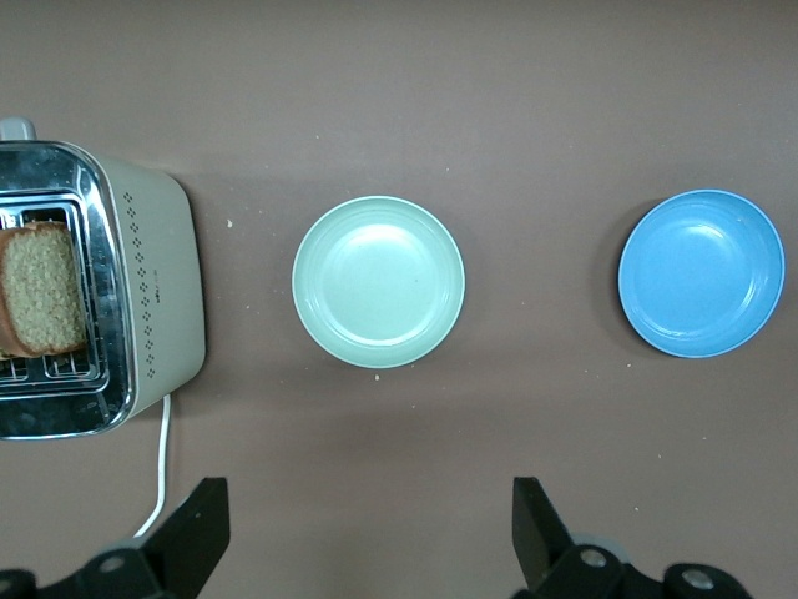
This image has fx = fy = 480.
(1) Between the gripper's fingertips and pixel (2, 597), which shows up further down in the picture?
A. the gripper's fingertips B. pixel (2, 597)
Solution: B.
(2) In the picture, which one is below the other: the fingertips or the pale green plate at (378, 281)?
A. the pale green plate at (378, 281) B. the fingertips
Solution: B.
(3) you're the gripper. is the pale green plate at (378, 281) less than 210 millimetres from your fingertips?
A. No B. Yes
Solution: A.
